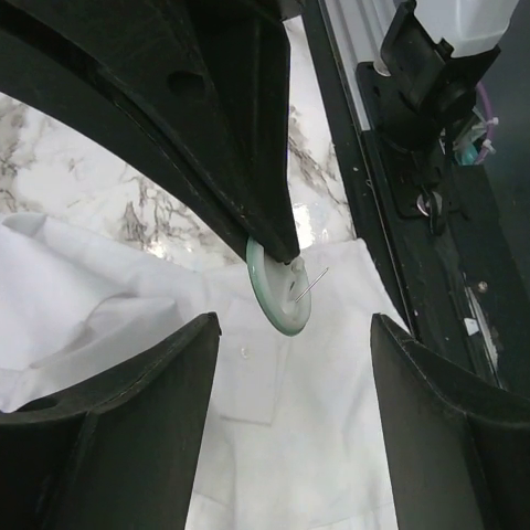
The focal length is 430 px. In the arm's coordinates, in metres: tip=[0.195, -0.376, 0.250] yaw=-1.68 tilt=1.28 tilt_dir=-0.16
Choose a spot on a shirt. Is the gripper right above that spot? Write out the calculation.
Shirt: pixel (286, 442)
Going straight down, the gripper lands at: (292, 325)
Error right in the picture: about 0.018 m
Error up in the picture: about -0.033 m
Picture right, in the arm's axes = (cos(yaw), sin(yaw)) = (cos(-1.68), sin(-1.68)) = (-0.109, -0.994)
Picture up, in the arm's axes = (-sin(yaw), cos(yaw)) = (0.994, -0.109)
Move = error right * picture right + error up * picture up = 0.018 * (-0.109, -0.994) + (-0.033) * (0.994, -0.109) = (-0.035, -0.014) m
Goal = tip + move = (0.195, -0.376) + (-0.035, -0.014) = (0.160, -0.390) m
Length of the move = sqrt((-0.035)^2 + (-0.014)^2) = 0.038 m
Lined up (within 0.02 m)? 0.038 >= 0.02, so no
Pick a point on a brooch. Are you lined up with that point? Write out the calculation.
Brooch: pixel (278, 289)
Going straight down, the gripper lands at: (292, 325)
Error right in the picture: about -0.005 m
Error up in the picture: about 0.010 m
Picture right, in the arm's axes = (cos(yaw), sin(yaw)) = (cos(-1.68), sin(-1.68)) = (-0.109, -0.994)
Picture up, in the arm's axes = (-sin(yaw), cos(yaw)) = (0.994, -0.109)
Move = error right * picture right + error up * picture up = -0.005 * (-0.109, -0.994) + 0.010 * (0.994, -0.109) = (0.010, 0.004) m
Goal = tip + move = (0.195, -0.376) + (0.010, 0.004) = (0.205, -0.372) m
Length of the move = sqrt(0.010^2 + 0.004^2) = 0.011 m
Lined up (within 0.02 m)? 0.011 < 0.02, so yes
